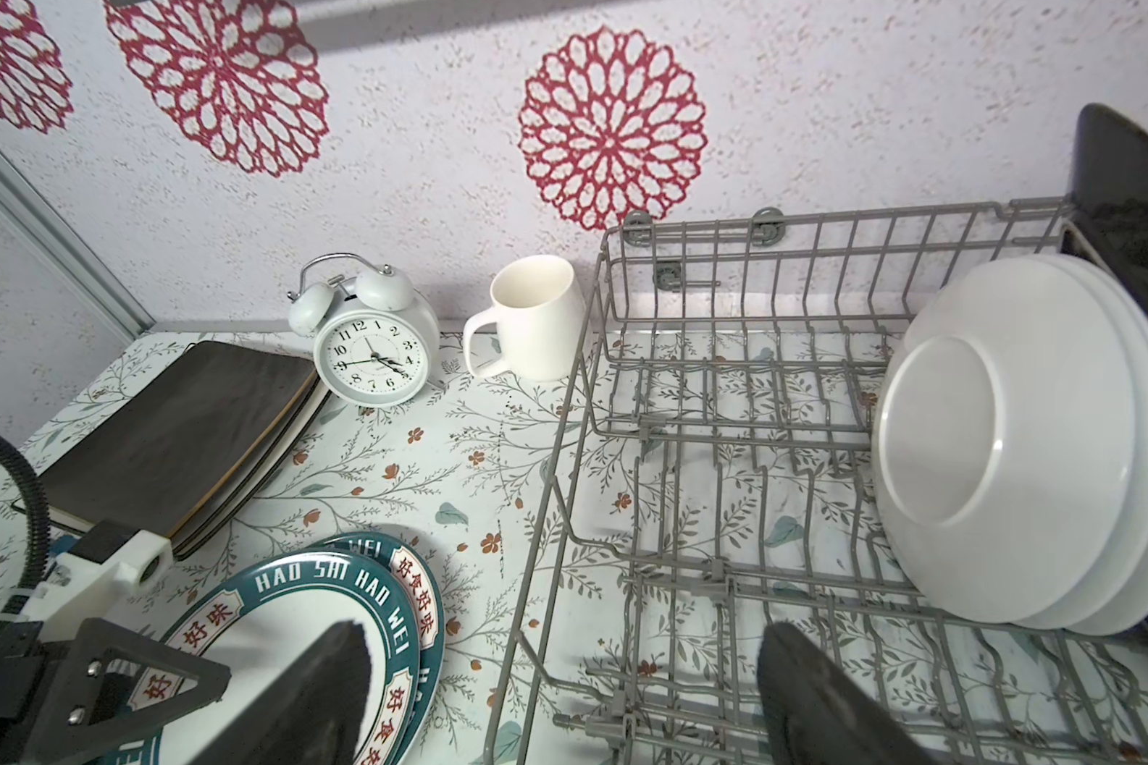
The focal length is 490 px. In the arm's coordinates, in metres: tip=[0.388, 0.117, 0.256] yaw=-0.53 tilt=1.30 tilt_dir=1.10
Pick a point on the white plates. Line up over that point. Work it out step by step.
White plates: at (1025, 438)
Going straight down, the gripper lands: below the picture
Offset right in the picture ≈ 0.186 m
Offset up in the picture ≈ 0.108 m
Picture right, in the arm's axes = (cos(yaw), sin(yaw)) = (cos(-0.53), sin(-0.53)) = (0.863, -0.506)
Picture up, in the arm's axes = (-sin(yaw), cos(yaw)) = (0.506, 0.863)
Move = offset right × picture right + offset up × picture up = 0.186 × (0.863, -0.506) + 0.108 × (0.506, 0.863) = (0.215, -0.001) m
Goal = tip + move = (0.388, 0.117) + (0.215, -0.001) = (0.603, 0.116) m
Distance to move = √(0.215² + (-0.001)²) = 0.215 m
Lined up before moving (within 0.02 m)? 0.215 ≥ 0.02, so no
